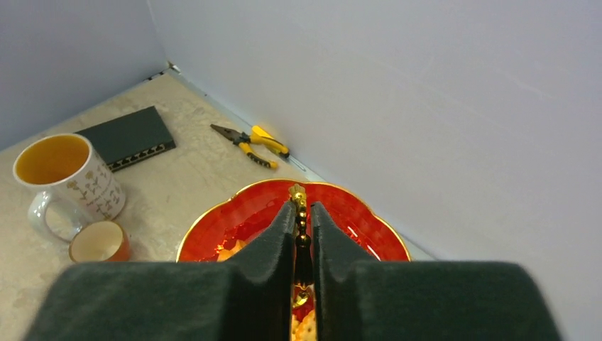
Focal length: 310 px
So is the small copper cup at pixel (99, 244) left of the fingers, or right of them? left
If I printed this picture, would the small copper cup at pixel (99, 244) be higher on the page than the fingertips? no
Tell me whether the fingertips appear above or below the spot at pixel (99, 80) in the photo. below
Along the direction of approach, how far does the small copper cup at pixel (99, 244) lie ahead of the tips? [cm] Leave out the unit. 10.2
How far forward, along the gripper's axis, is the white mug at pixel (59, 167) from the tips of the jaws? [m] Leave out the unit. 0.196
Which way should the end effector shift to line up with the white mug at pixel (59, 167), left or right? left
